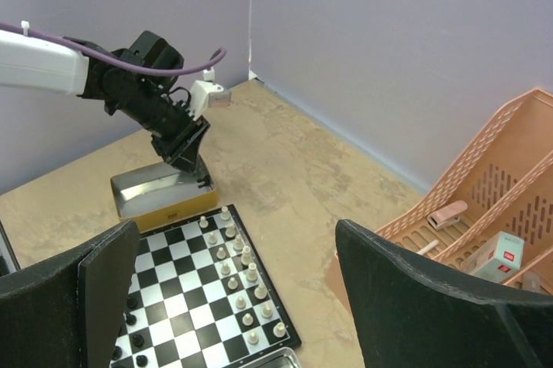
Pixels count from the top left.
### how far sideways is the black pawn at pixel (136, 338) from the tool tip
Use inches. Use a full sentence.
I need to move sideways to line up with the black pawn at pixel (136, 338), and the move is 5.9 inches to the left.

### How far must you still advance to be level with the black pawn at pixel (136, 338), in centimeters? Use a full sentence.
The approach-axis offset between the TCP and the black pawn at pixel (136, 338) is 5.5 centimeters.

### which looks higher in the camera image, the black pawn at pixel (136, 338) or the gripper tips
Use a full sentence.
The gripper tips are higher in the camera image.

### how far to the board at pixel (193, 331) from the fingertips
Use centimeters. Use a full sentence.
Distance from the claw tips to the board at pixel (193, 331) is estimated at 41.3 centimeters.

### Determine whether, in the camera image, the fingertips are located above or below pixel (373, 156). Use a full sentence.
In the camera image, the fingertips are below pixel (373, 156).

